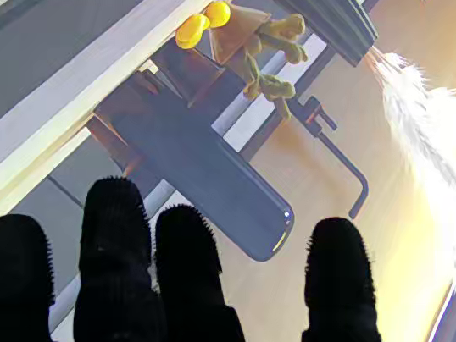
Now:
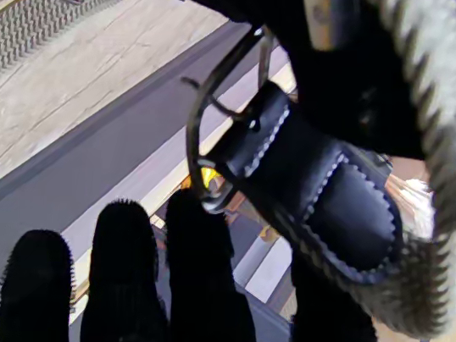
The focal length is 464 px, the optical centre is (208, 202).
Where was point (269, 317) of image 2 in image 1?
[240, 165]
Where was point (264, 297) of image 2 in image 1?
[238, 146]
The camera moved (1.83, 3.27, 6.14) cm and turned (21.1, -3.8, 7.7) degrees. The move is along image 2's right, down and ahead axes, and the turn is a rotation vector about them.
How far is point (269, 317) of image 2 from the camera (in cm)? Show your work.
Match in image 1: (240, 165)
Lens distortion: small
Without the rotation = (240, 165) rotated by (-21.1, 3.8, -7.7) degrees = (280, 333)
Parallax in y = 333 - 317 = 16 px
Pixels from centre = 333 - 202 = 131 px
Depth = (focal length * move down - pixels from centre * move ahead) / parallax = (464 * 3.27 - 131 * 6.14) / 16 = (1517.28 - 804.34) / 16 = 712.94 / 16 = 44.6 cm
